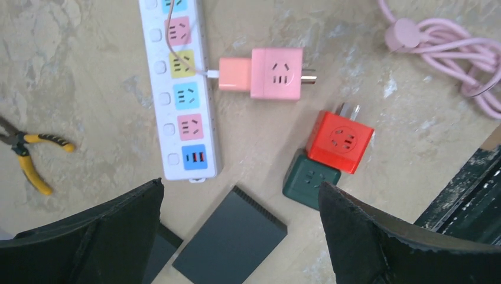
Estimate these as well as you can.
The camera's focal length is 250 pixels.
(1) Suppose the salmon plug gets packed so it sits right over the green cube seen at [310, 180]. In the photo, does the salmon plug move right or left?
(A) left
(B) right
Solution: (B)
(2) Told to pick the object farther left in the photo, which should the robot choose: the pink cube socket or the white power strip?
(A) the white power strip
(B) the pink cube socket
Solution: (A)
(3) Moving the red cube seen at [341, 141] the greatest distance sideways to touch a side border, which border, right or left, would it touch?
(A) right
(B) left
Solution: (B)
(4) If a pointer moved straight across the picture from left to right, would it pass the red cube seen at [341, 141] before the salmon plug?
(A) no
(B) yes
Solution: (A)
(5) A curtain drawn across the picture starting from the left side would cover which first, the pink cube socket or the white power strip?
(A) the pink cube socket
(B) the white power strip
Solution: (B)
